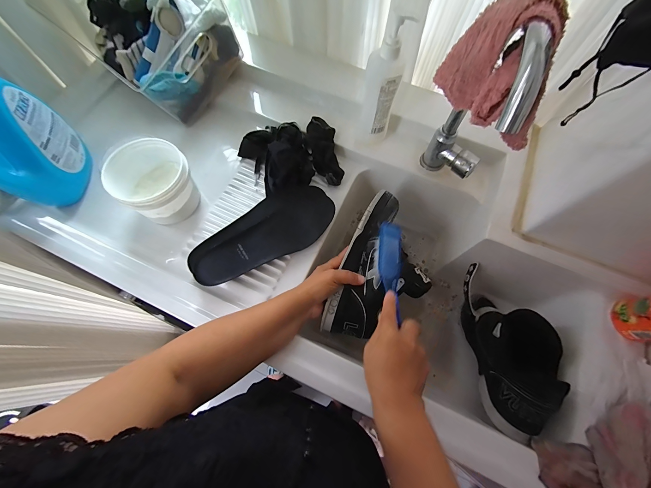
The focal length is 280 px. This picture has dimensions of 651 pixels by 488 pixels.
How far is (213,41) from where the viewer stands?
52.9 centimetres

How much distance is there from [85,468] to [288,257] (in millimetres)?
350

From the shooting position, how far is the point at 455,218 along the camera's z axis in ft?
1.925

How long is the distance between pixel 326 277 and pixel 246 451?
0.839 ft

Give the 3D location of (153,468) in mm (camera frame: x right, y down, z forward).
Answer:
(-113, 149, 182)

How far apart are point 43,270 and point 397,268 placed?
731 mm

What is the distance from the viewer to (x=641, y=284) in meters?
0.431

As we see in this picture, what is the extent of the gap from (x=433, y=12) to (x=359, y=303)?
562mm

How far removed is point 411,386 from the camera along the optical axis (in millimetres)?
316

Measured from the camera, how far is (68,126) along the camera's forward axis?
523 mm

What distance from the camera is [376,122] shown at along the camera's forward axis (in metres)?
0.524

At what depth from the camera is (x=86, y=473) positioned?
0.551 ft

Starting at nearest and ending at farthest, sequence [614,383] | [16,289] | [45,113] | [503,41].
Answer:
[503,41] < [614,383] < [45,113] < [16,289]

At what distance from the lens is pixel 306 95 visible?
2.323ft

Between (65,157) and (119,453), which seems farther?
(65,157)

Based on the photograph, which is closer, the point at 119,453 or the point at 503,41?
the point at 119,453

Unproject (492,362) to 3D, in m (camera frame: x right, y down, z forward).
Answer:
(0.271, 0.193, 0.450)

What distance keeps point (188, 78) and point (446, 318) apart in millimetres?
722

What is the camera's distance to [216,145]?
0.686 meters

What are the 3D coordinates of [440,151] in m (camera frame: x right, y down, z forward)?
(0.215, -0.174, 0.516)

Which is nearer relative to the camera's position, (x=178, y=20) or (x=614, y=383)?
(x=614, y=383)

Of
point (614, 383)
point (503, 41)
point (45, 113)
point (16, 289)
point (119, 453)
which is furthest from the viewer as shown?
point (16, 289)

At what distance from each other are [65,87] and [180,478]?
86.0cm
